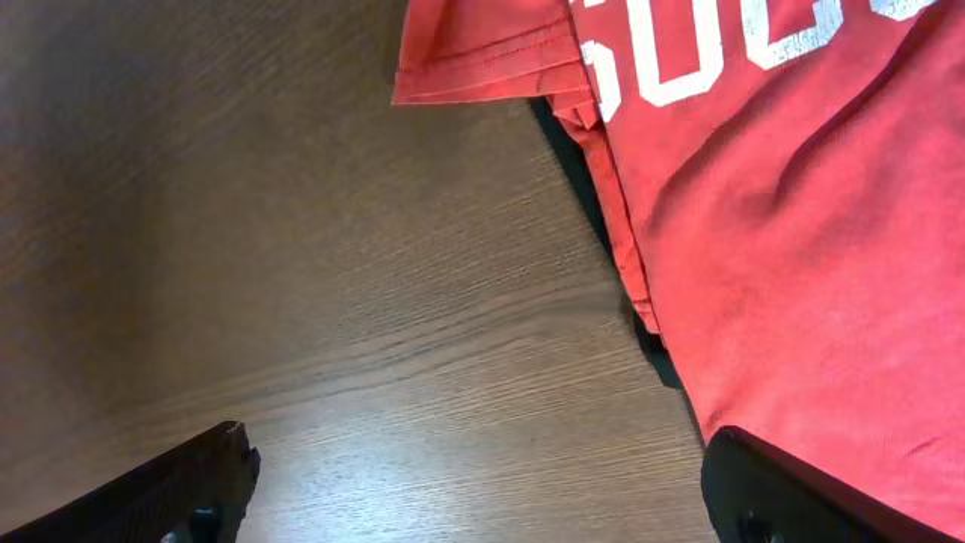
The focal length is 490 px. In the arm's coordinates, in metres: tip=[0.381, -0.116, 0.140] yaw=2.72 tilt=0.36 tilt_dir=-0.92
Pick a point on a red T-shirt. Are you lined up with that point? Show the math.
Red T-shirt: pixel (784, 258)
Going straight down, the gripper lands at: (577, 267)
Gap right in the image ≈ 0.077 m
Gap up in the image ≈ 0.017 m
Image right, in the arm's axes = (cos(yaw), sin(yaw)) = (cos(2.72), sin(2.72)) = (-0.912, 0.409)
Image up, in the arm's axes = (-sin(yaw), cos(yaw)) = (-0.409, -0.912)
Move = gap right × image right + gap up × image up = 0.077 × (-0.912, 0.409) + 0.017 × (-0.409, -0.912) = (-0.077, 0.016) m
Target = tip + move = (0.381, -0.116) + (-0.077, 0.016) = (0.304, -0.100) m
Length of the move = √((-0.077)² + 0.016²) = 0.079 m
Lined up (within 0.02 m)? 0.079 ≥ 0.02, so no
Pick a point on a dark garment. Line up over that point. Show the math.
Dark garment: pixel (581, 169)
Going straight down, the gripper lands at: (577, 267)
Gap right in the image ≈ 0.000 m
Gap up in the image ≈ 0.045 m
Image right, in the arm's axes = (cos(yaw), sin(yaw)) = (cos(2.72), sin(2.72)) = (-0.912, 0.409)
Image up, in the arm's axes = (-sin(yaw), cos(yaw)) = (-0.409, -0.912)
Move = gap right × image right + gap up × image up = 0.000 × (-0.912, 0.409) + 0.045 × (-0.409, -0.912) = (-0.018, -0.041) m
Target = tip + move = (0.381, -0.116) + (-0.018, -0.041) = (0.363, -0.157) m
Length of the move = √((-0.018)² + (-0.041)²) = 0.045 m
Lined up before the move (within 0.02 m)? 0.045 ≥ 0.02, so no
